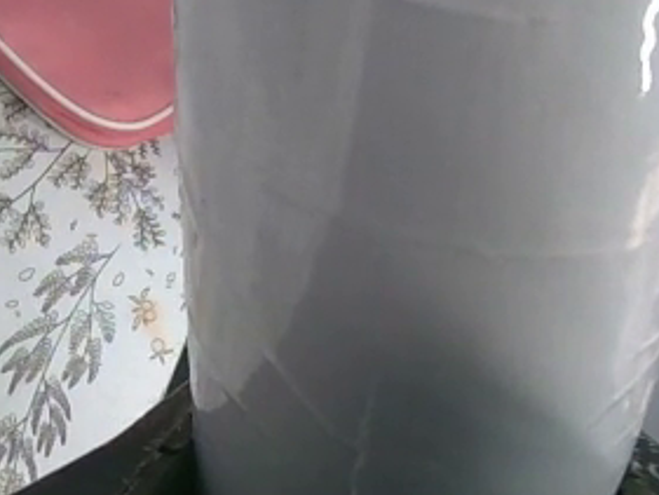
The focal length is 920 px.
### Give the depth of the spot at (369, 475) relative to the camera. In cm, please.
8.4 centimetres

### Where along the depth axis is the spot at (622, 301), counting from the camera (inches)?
3.0 inches

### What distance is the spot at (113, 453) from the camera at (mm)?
106 millimetres

